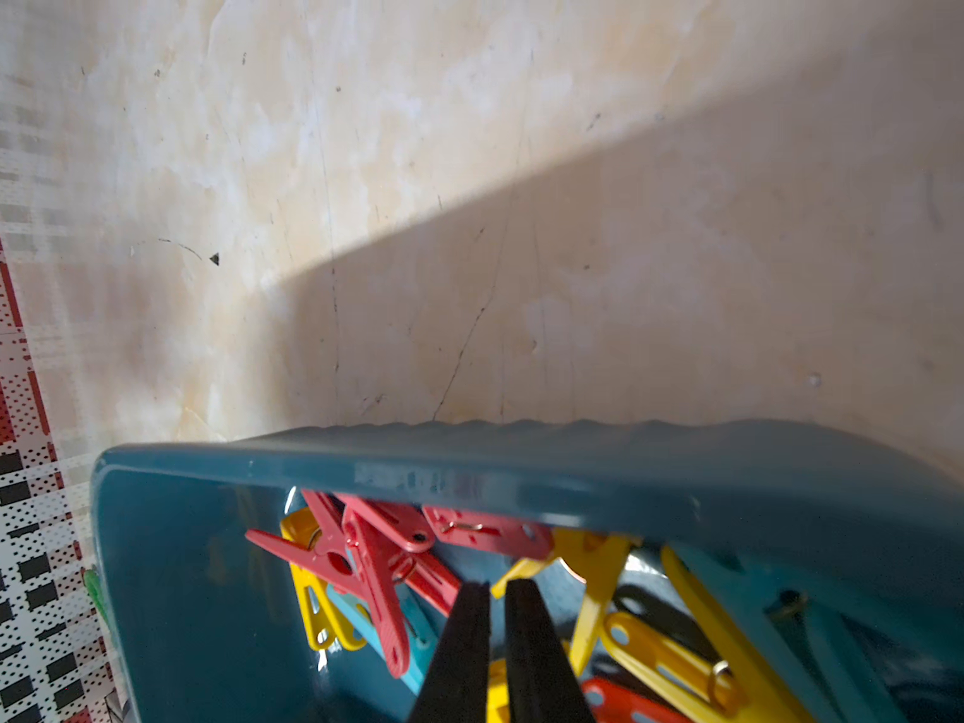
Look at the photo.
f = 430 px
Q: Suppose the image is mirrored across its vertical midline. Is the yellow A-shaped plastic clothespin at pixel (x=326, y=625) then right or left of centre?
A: right
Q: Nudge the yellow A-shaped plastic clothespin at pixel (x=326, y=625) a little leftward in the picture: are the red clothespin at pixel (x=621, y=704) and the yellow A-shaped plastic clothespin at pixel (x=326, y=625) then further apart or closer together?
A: further apart
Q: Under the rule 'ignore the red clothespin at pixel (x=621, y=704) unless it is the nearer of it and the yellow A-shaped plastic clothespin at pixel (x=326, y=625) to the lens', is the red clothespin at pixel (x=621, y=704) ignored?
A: no
